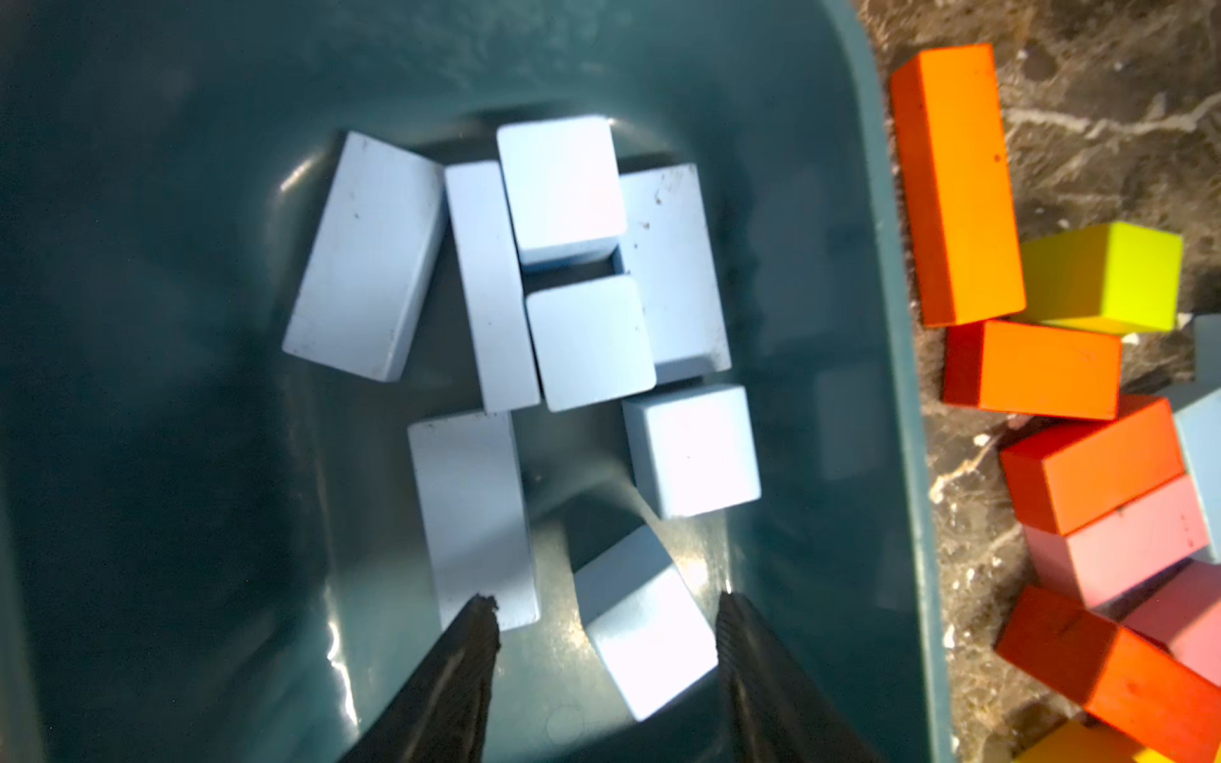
Find the true width of one of the blue building blocks. I need it in centimetres. No need to be exact. Number only.
3
